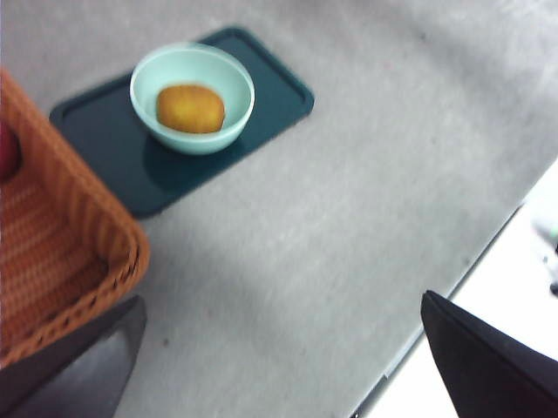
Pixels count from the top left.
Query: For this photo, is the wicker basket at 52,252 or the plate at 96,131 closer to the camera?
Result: The wicker basket
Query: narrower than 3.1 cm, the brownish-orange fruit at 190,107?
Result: No
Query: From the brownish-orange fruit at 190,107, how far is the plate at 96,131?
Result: 10.7 cm
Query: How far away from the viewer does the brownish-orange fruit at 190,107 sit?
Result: 39.9 cm
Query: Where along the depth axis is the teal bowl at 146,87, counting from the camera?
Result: 41.3 cm
